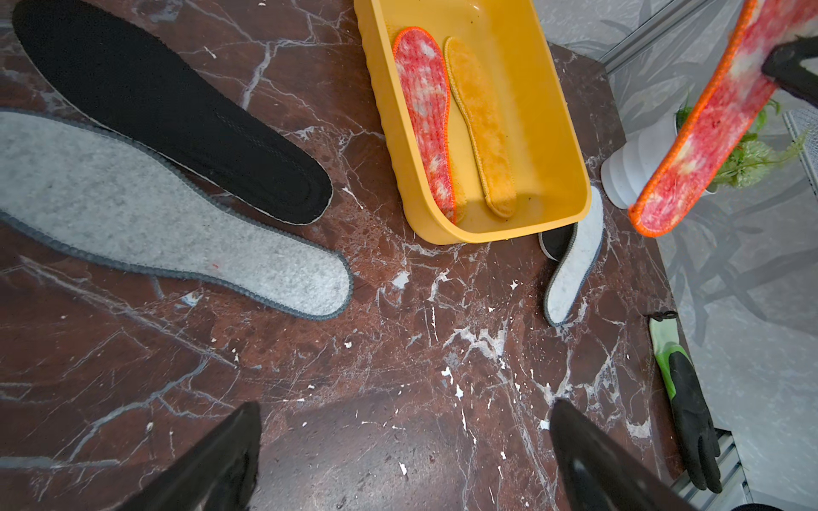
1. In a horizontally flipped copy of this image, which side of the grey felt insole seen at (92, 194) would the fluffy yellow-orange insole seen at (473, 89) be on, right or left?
left
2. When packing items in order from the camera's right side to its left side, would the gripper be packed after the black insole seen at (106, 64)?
no
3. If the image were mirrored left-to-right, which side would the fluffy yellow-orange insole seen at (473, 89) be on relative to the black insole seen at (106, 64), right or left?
left
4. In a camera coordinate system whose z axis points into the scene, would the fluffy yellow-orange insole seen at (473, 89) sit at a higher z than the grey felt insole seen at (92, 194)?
yes
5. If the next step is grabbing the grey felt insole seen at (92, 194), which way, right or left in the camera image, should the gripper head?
left
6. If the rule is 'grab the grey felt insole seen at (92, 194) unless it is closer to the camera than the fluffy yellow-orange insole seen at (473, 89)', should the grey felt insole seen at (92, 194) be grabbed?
no
